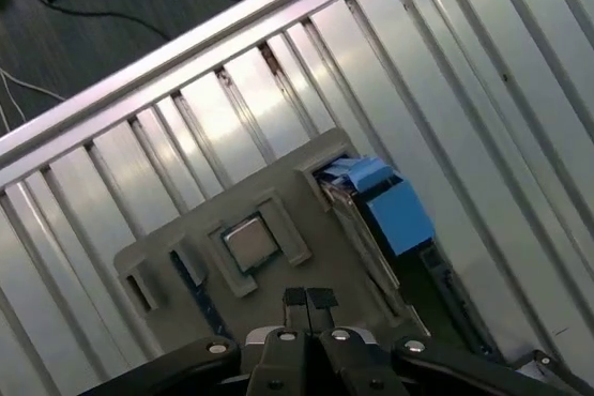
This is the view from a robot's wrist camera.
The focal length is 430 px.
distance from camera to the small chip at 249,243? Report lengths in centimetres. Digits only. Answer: 31.8
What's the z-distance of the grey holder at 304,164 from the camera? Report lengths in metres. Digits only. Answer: 0.322
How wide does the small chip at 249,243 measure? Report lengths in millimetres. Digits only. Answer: 31
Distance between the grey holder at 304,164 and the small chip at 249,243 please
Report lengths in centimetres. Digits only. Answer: 7.2
